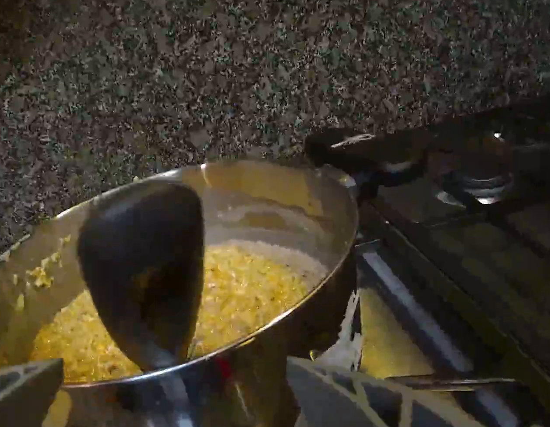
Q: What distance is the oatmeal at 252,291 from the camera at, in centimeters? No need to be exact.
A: The camera is 26 cm from the oatmeal at 252,291.
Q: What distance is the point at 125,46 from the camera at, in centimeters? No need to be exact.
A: The camera is 54 cm from the point at 125,46.
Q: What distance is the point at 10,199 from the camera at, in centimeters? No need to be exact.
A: The camera is 58 cm from the point at 10,199.
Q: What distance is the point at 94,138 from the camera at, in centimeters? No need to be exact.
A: The camera is 57 cm from the point at 94,138.
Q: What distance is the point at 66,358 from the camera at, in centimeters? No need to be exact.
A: The camera is 22 cm from the point at 66,358.
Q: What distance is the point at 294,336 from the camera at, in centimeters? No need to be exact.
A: The camera is 15 cm from the point at 294,336.
